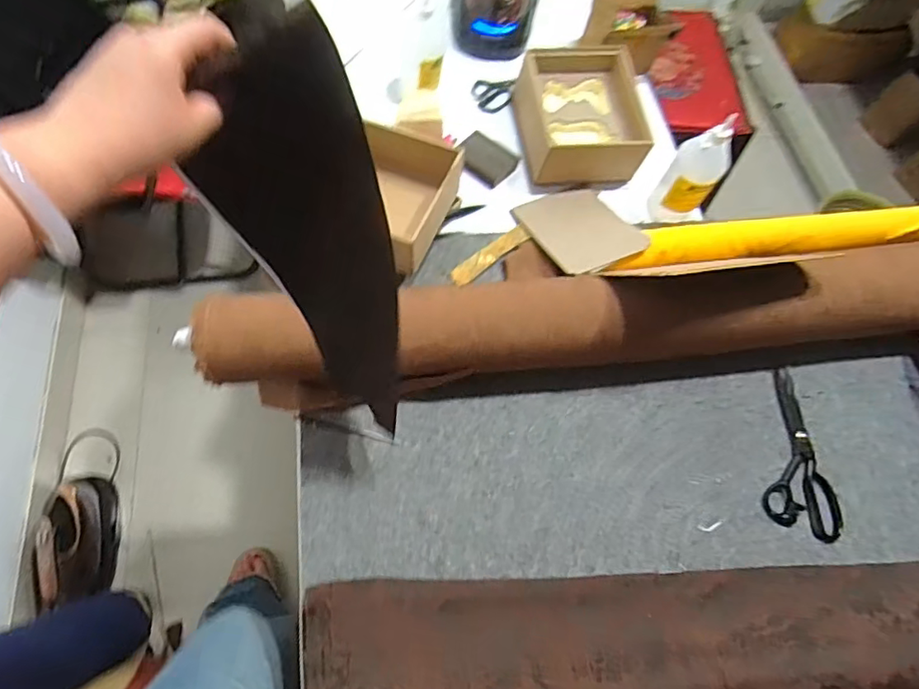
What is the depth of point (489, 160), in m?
0.978
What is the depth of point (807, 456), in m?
0.797
